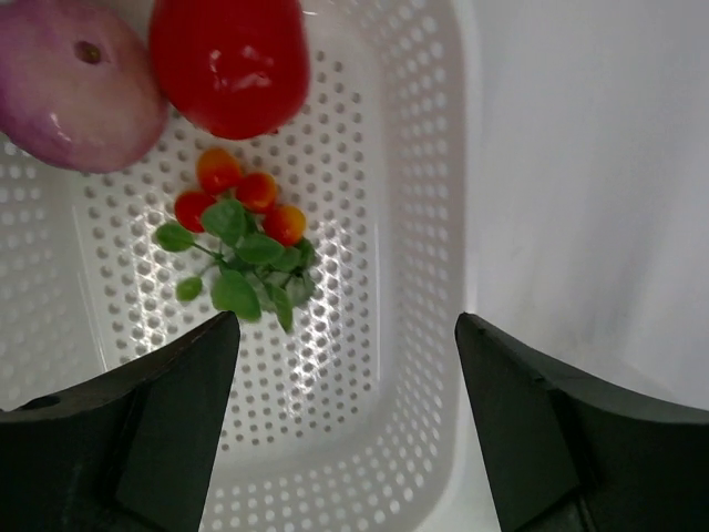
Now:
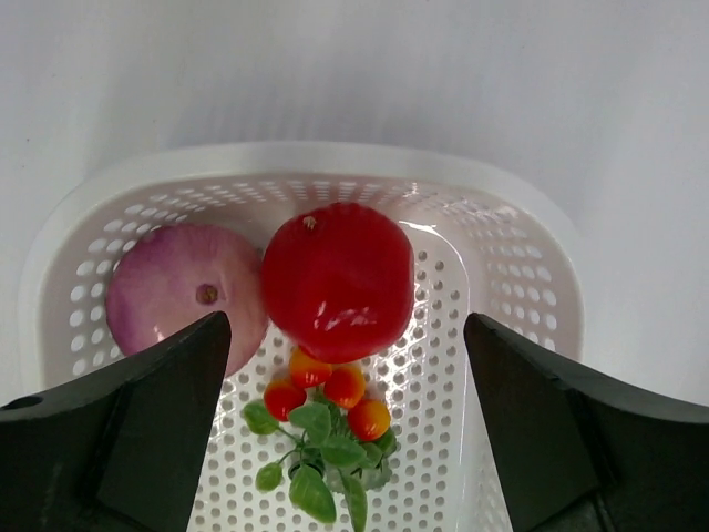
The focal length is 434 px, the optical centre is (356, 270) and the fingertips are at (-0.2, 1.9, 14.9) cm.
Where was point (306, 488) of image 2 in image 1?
[228, 292]
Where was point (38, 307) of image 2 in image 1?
out of view
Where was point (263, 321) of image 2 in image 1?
[159, 104]
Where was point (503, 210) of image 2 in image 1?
out of view
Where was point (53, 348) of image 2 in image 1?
out of view
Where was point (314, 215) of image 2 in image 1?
out of view
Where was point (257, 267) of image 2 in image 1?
[141, 47]
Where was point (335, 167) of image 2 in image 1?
out of view
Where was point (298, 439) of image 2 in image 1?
[216, 254]
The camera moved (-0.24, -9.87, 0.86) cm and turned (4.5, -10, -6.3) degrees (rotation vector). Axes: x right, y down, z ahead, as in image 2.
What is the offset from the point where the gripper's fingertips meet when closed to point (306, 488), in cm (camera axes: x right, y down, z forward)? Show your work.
Match in image 1: (228, 292)
Lens distortion: small
With the camera's turn undone = (228, 292) rotated by (-4.5, 10, 6.3) degrees = (303, 315)
Disparity in y = 315 − 488 = -173 px
Pixels from centre = 315 − 270 = 45 px
Depth = (focal length × move down − pixels from centre × move ahead) ÷ disparity = (434 × (-9.87) − 45 × 0.86) ÷ (-173) = (-4283.58 − 38.7) ÷ (-173) = -4322.28 ÷ (-173) = 25.0 cm
Right of the camera = (x − centre x) × depth ÷ focal length = (306 − 356) × 25.0 ÷ 434 = -2.9 cm
Down from the camera = (y − centre y) × depth ÷ focal length = (488 − 270) × 25.0 ÷ 434 = 12.6 cm
From the fingertips = (right, down, depth) − fingertips = (-2.9, 12.6, 25.0) − (-0.2, 1.9, 14.9) = (-2.7, 10.7, 10.1) cm
Would closing now pinch that exact spot? no
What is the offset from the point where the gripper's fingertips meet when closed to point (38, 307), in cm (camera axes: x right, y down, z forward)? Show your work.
Match in image 1: out of view, so can't triangulate
Estimated depth ≈ 17.2 cm
Right of the camera ≈ -12.8 cm
Down from the camera ≈ 1.5 cm
From the fingertips = (right, down, depth) − fingertips = (-12.8, 1.5, 17.2) − (-0.2, 1.9, 14.9) = (-12.6, -0.4, 2.3) cm
Would closing now pinch that exact spot? no
